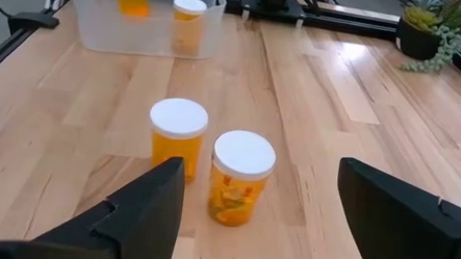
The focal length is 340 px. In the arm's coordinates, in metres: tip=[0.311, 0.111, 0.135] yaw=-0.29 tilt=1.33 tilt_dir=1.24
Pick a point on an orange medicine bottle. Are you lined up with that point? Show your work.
Orange medicine bottle: pixel (244, 153)
Where the gripper would land if lowered vertically: below the picture
Gap right in the picture ≈ 0.010 m
Gap up in the picture ≈ 0.104 m
Picture right, in the arm's axes = (cos(yaw), sin(yaw)) = (cos(-0.29), sin(-0.29)) = (0.958, -0.286)
Picture up, in the arm's axes = (-sin(yaw), cos(yaw)) = (0.286, 0.958)
Move = gap right * picture right + gap up * picture up = 0.010 * (0.958, -0.286) + 0.104 * (0.286, 0.958) = (0.039, 0.097) m
Target = tip + move = (0.311, 0.111) + (0.039, 0.097) = (0.350, 0.208) m
Length of the move = sqrt(0.039^2 + 0.097^2) = 0.105 m
Lined up (within 0.02 m)? 0.105 >= 0.02, so no
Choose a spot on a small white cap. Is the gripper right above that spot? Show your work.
Small white cap: pixel (188, 5)
Where the gripper would land if lowered vertically: below the picture
Gap right in the picture ≈ -0.061 m
Gap up in the picture ≈ 0.368 m
Picture right, in the arm's axes = (cos(yaw), sin(yaw)) = (cos(-0.29), sin(-0.29)) = (0.958, -0.286)
Picture up, in the arm's axes = (-sin(yaw), cos(yaw)) = (0.286, 0.958)
Move = gap right * picture right + gap up * picture up = -0.061 * (0.958, -0.286) + 0.368 * (0.286, 0.958) = (0.047, 0.370) m
Target = tip + move = (0.311, 0.111) + (0.047, 0.370) = (0.358, 0.481) m
Length of the move = sqrt(0.047^2 + 0.370^2) = 0.373 m
Lined up (within 0.02 m)? 0.373 >= 0.02, so no
